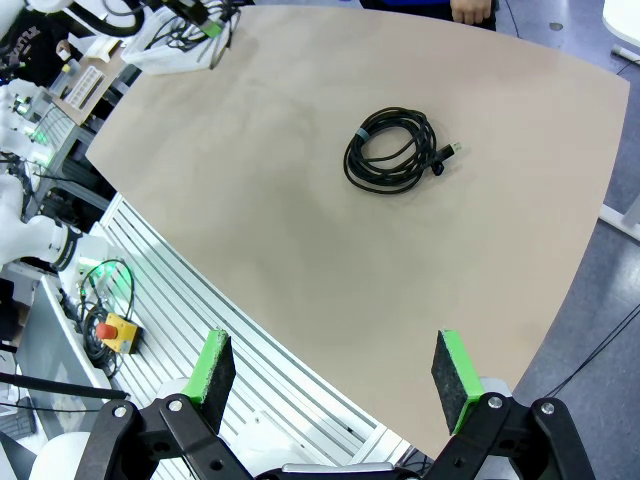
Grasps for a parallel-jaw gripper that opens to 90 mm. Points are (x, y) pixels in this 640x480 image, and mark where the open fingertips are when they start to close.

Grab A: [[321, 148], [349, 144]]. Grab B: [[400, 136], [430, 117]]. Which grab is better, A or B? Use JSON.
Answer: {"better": "B", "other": "misses"}

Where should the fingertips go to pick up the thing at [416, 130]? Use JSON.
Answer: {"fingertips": [[400, 144], [424, 185]]}

